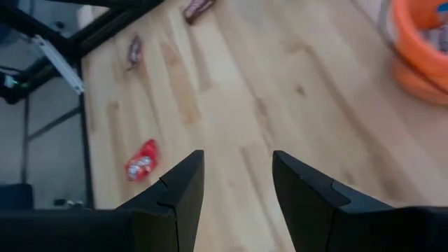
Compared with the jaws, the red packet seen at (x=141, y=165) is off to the left.
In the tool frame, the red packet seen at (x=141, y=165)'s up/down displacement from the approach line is 163 mm down.
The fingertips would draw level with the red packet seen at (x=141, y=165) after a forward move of 271 mm.
